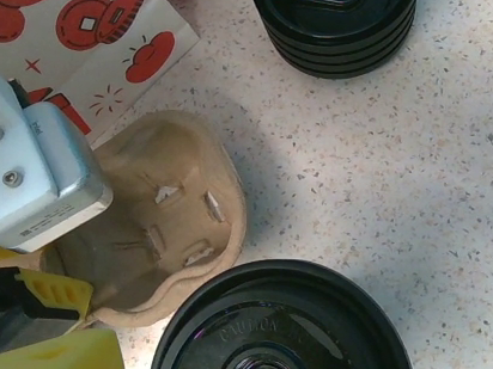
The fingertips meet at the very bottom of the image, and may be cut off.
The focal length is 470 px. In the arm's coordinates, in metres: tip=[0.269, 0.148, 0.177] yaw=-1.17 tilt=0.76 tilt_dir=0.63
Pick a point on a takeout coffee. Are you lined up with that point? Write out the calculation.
Takeout coffee: at (281, 363)
Going straight down, the gripper lands at: (350, 337)
Offset right in the picture ≈ -0.022 m
Offset up in the picture ≈ -0.007 m
Picture right, in the arm's axes = (cos(yaw), sin(yaw)) = (cos(-1.17), sin(-1.17)) = (0.390, -0.921)
Picture up, in the arm's axes = (-sin(yaw), cos(yaw)) = (0.921, 0.390)
Move = offset right · picture right + offset up · picture up = -0.022 · (0.390, -0.921) + (-0.007) · (0.921, 0.390) = (-0.015, 0.018) m
Target = tip + move = (0.269, 0.148) + (-0.015, 0.018) = (0.254, 0.166) m
Length of the move = √((-0.015)² + 0.018²) = 0.023 m
Lined up (within 0.02 m)? 0.023 ≥ 0.02, so no
